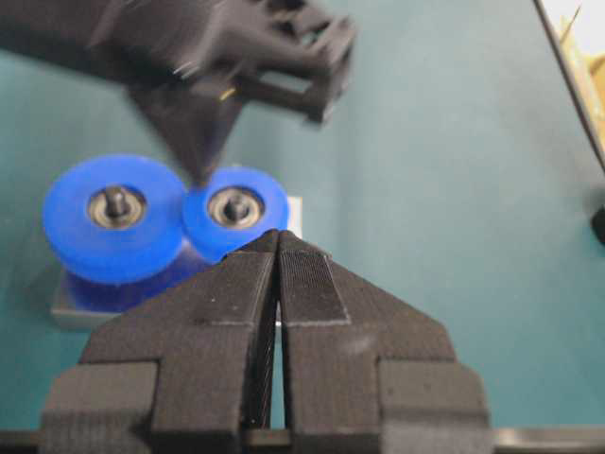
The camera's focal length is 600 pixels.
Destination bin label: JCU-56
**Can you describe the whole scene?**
Two round blue parts sit side by side on posts on a small base, which rests on a teal surface. Dark gripper fingers reach in from the bottom of the view, and a blurry dark mechanical part, perhaps another gripper, hangs over the top left.

**Seen from the camera, which is farther off, the larger blue gear at pixel (114, 218) or point (370, 143)?**
Point (370, 143)

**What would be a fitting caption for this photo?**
Gripper near two blue wheels

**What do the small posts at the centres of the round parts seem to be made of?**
They seem to be made of metal.

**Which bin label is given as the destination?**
JCU-56

